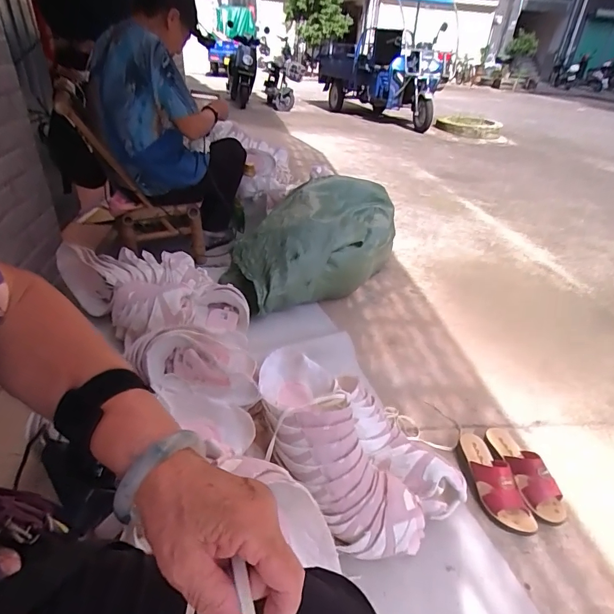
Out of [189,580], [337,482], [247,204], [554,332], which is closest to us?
[189,580]

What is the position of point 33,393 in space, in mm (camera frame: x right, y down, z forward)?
(-196, 61, 293)

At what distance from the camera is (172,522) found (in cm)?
23.5

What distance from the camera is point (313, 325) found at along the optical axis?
131.6 cm

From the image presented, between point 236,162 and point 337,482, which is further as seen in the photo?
point 236,162

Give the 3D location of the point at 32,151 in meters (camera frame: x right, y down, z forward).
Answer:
(-0.727, -0.413, 1.070)

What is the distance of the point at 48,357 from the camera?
285 mm

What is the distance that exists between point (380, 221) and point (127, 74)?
0.96 metres

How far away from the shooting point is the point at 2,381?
0.31m

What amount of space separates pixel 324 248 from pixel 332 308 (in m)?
0.26

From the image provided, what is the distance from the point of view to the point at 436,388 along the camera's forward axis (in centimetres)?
116.7

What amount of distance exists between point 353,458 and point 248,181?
1.29 m

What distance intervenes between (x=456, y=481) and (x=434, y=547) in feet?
0.44

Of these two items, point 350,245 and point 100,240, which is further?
point 100,240

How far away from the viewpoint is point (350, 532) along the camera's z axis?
2.319 ft

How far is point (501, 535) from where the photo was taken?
32.67 inches

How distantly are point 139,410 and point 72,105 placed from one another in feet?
4.25

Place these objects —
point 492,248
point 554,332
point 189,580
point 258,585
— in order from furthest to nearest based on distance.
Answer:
point 492,248 > point 554,332 > point 258,585 > point 189,580

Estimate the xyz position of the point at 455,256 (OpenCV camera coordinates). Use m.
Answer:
(0.741, -0.255, 2.047)

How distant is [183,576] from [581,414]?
4.063ft

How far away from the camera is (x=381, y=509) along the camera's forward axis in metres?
0.71

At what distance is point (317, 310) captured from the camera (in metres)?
1.41

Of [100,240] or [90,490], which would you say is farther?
[100,240]
